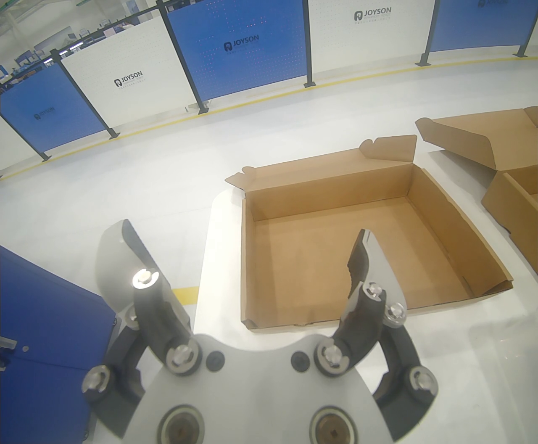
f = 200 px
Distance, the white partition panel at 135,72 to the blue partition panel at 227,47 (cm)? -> about 125.2 cm
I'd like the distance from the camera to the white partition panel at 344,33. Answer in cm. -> about 225.8 cm
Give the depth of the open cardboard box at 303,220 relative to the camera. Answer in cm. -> about 39.4 cm
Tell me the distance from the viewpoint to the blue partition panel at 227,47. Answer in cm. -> about 235.1 cm
